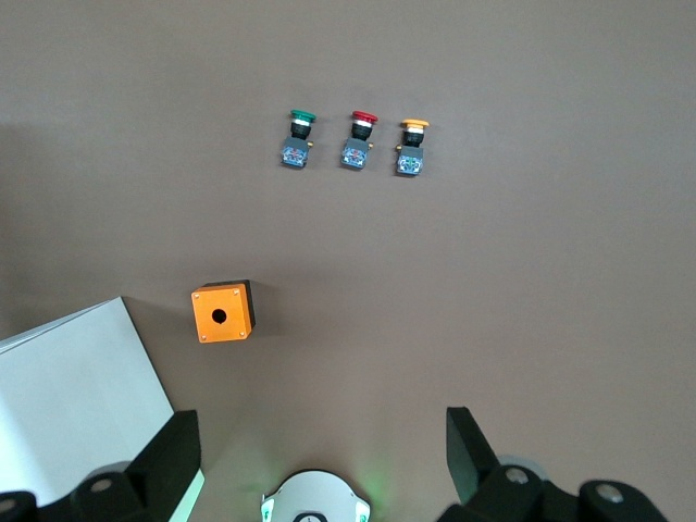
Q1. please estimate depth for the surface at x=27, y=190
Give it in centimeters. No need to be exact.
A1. 65

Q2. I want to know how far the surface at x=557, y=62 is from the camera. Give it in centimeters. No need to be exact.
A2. 61

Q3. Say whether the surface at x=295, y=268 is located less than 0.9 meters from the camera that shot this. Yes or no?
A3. Yes

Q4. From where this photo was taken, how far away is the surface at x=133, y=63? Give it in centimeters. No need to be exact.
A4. 61

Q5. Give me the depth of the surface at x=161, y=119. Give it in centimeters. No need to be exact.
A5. 63

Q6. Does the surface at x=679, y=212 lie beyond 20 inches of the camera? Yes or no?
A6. Yes

